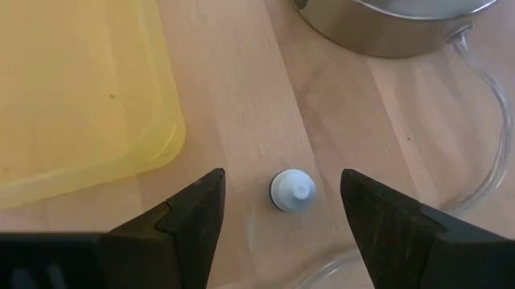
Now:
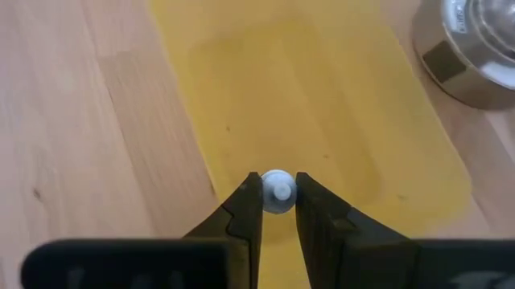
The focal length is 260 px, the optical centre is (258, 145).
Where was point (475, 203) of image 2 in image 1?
[327, 185]
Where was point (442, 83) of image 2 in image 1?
[307, 16]
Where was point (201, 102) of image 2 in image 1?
out of view
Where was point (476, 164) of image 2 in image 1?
[340, 131]
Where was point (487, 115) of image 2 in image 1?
[370, 64]
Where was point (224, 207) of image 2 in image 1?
on the gripper
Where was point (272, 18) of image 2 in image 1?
out of view
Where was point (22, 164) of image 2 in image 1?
out of view
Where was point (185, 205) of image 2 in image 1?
out of view
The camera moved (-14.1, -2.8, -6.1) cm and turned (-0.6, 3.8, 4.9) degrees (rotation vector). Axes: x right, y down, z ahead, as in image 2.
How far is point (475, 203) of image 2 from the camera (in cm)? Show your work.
In image 1: (327, 185)
Lens distortion: small
Corrected for the turn = (327, 185) rotated by (0.6, -3.8, -4.9) degrees = (312, 176)
Shift in x = 312 - 475 = -163 px
Pixels from centre = 312 - 258 = 54 px
Depth = (focal length * move right - pixels from centre * move ahead) / shift = (260 * (-14.1) - 54 * (-6.1)) / (-163) = (-3666 - (-329.4)) / (-163) = -3336.6 / (-163) = 20.5 cm
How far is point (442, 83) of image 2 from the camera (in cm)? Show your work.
In image 1: (307, 16)
Lens distortion: small
Corrected for the turn = (307, 16) rotated by (0.6, -3.8, -4.9) degrees = (278, 11)
Shift in x = 278 - 442 = -164 px
Pixels from centre = 278 - 258 = 20 px
Depth = (focal length * move right - pixels from centre * move ahead) / shift = (260 * (-14.1) - 20 * (-6.1)) / (-164) = (-3666 - (-122)) / (-164) = -3544 / (-164) = 21.6 cm
